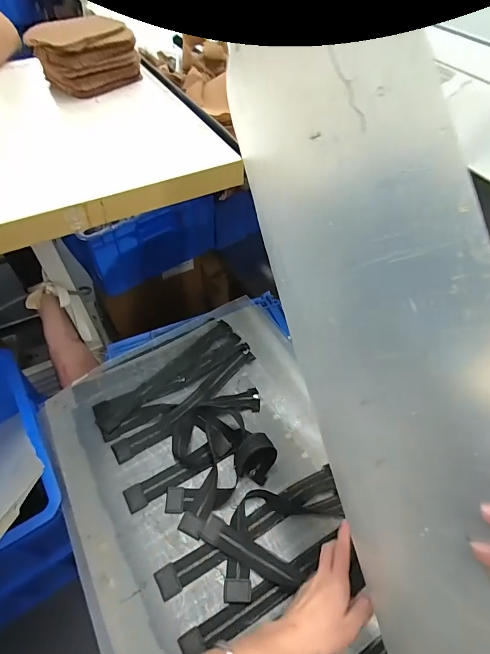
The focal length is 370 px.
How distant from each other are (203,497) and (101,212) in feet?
1.400

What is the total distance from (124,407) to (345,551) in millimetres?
404

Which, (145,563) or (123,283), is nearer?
(145,563)

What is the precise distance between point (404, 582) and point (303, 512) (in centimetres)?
23.0

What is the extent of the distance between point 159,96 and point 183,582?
76.2 centimetres

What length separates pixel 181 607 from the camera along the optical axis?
0.476 meters

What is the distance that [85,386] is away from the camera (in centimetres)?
67.3

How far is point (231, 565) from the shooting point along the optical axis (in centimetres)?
51.0

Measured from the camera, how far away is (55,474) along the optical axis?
59.3 centimetres

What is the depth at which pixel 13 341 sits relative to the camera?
1.154 meters

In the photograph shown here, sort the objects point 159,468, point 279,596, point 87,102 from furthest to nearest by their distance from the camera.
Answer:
point 87,102 > point 159,468 > point 279,596

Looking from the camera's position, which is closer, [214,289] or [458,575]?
[458,575]

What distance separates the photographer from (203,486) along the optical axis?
1.859 ft

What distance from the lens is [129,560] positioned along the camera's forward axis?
1.664ft

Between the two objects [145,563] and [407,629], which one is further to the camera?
[145,563]

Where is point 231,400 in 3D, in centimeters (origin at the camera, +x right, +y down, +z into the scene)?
(-2.4, 12.7, 64.4)

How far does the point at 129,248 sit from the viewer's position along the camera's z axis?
921 millimetres

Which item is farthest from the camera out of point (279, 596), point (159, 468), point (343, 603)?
point (159, 468)

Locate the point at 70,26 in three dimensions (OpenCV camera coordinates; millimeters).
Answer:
(-294, -506, 628)

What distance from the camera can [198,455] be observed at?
0.599 meters

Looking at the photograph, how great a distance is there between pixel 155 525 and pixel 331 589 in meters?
0.258

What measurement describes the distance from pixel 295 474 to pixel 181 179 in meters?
0.463

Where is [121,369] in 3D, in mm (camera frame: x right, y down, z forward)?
(-234, 80, 702)
